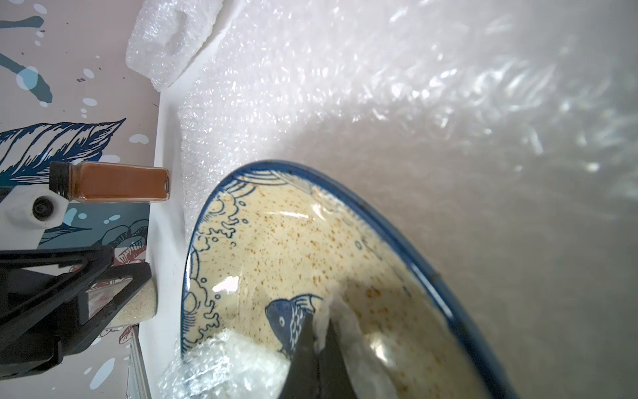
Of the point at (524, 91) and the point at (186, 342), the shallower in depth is the point at (524, 91).
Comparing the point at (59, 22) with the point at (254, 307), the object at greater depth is the point at (59, 22).
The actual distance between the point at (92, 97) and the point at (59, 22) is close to 91 mm.
